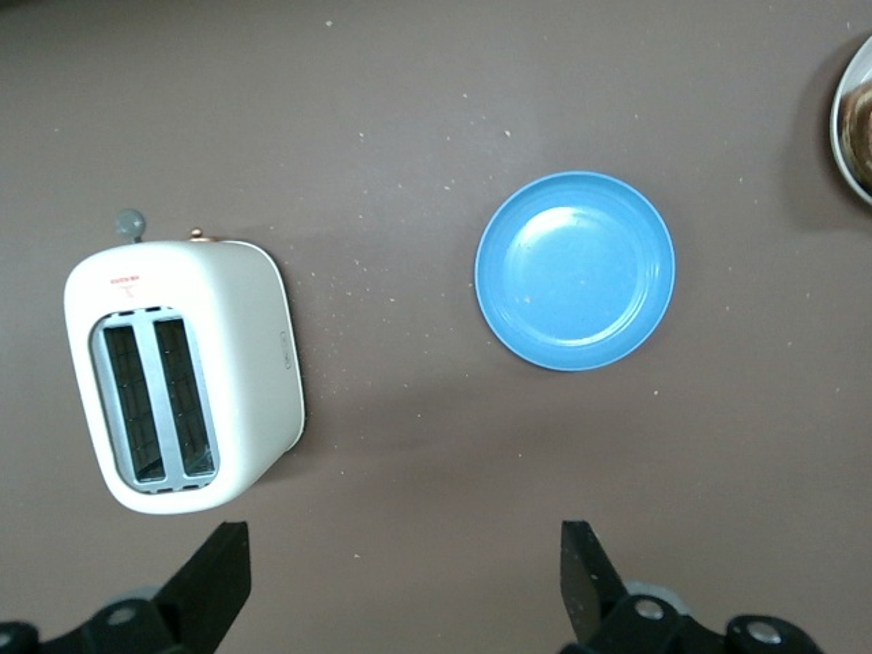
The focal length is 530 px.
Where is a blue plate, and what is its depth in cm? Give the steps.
Pixel: (577, 255)
Edges: (476, 271), (673, 271)
Size in pixels = 673 - 476 = 197 px
Physical size ≈ 19.8 cm
Distance from the camera = focal length * physical size / size in pixels = 530 * 19.8 / 197 = 53.3 cm
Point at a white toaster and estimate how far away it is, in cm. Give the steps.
Pixel: (180, 330)
Edges: (162, 241), (215, 504)
Size in pixels = sqrt((215 - 162)^2 + (504 - 241)^2) = 268 px
Physical size ≈ 21.2 cm
Distance from the camera = focal length * physical size / size in pixels = 530 * 21.2 / 268 = 41.9 cm
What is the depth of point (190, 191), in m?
0.550
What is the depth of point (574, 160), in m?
0.534
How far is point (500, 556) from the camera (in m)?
0.596
